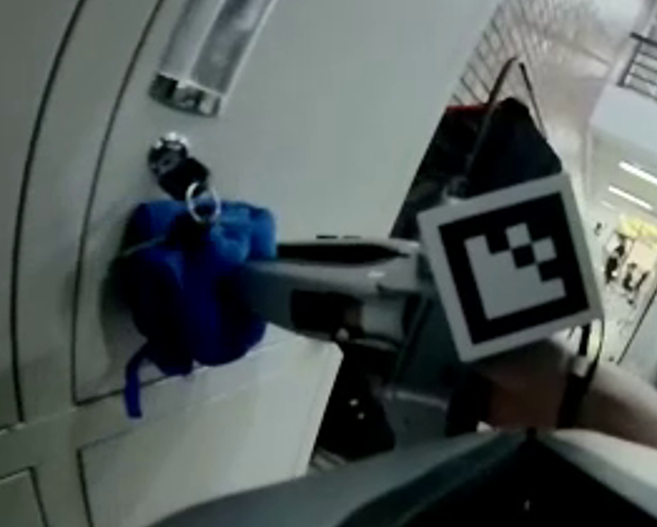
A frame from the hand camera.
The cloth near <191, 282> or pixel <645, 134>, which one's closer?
the cloth near <191, 282>
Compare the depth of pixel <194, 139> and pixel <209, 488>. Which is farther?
pixel <209, 488>
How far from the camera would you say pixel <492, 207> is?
13.3 centimetres
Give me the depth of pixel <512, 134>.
97.7 centimetres
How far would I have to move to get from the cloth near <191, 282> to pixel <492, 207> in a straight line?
14.9 centimetres
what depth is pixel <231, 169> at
23.5 centimetres
